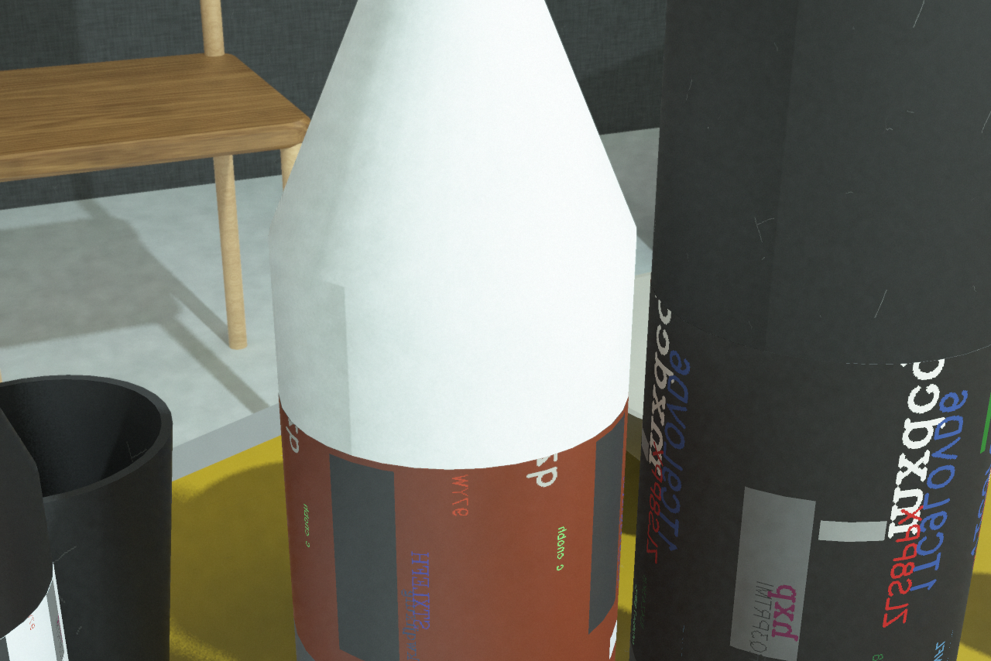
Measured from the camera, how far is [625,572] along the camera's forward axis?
48.8cm

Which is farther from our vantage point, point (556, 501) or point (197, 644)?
point (197, 644)

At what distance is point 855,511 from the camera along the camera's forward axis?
306mm

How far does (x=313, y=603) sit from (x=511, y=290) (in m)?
0.090

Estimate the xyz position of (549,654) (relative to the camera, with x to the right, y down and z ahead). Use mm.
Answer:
(11, 69, 284)

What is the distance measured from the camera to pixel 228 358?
81.26 inches

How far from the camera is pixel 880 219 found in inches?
10.92

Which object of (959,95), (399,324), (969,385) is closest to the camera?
(399,324)

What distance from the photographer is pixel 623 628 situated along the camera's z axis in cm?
45.8

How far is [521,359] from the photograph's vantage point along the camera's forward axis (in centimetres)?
25.2

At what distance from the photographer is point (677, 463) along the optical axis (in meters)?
0.326

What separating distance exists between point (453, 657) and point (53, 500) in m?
0.118

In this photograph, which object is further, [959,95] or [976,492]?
[976,492]

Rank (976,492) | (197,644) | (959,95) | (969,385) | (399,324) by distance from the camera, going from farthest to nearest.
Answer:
(197,644), (976,492), (969,385), (959,95), (399,324)

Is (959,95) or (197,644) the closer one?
(959,95)

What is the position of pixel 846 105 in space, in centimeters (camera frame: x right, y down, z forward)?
(7.0, -4.5, 26.9)

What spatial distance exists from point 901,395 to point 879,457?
16 mm

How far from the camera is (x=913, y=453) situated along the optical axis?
11.88 inches

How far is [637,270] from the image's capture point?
7.896 ft

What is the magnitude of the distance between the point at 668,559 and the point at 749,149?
0.111 m

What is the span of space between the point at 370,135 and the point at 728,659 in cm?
16.6

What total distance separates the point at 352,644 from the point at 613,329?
3.43 inches

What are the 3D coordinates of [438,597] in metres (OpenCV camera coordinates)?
(-0.012, 0.054, 0.271)
